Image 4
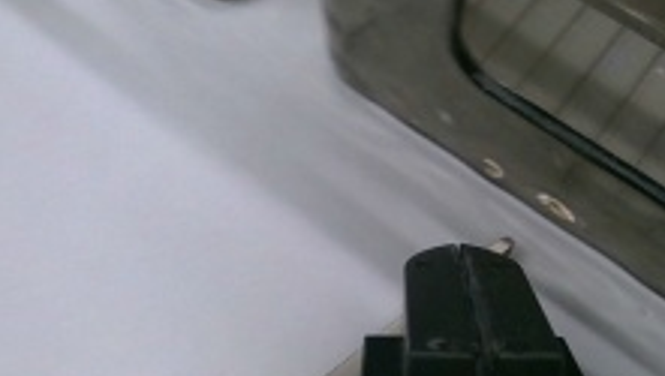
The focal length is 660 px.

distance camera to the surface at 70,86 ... 162 mm.
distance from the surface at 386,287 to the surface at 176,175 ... 53 mm.
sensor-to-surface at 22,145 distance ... 156 mm.
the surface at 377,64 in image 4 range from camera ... 138 mm.
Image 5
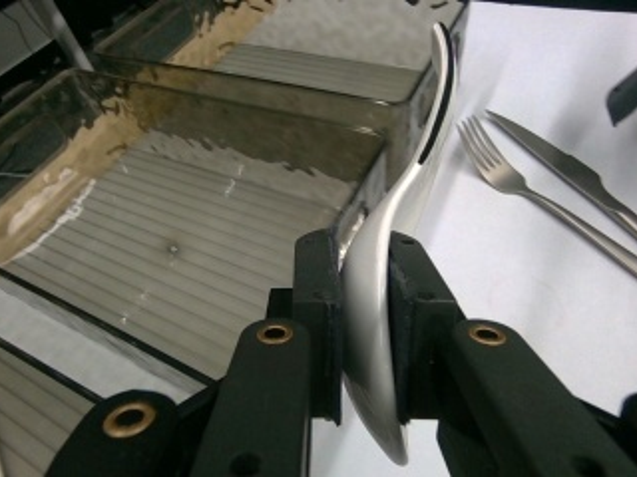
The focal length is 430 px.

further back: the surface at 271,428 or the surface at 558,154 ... The surface at 558,154.
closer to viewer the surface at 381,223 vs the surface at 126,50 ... The surface at 381,223.
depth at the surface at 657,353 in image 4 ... 123 mm.
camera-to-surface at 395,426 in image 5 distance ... 84 mm.
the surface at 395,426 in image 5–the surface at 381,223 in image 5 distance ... 45 mm.
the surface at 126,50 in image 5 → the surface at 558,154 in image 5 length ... 351 mm.
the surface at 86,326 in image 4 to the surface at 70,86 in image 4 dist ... 59 mm.
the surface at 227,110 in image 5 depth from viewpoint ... 278 mm.
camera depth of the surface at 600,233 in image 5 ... 263 mm.
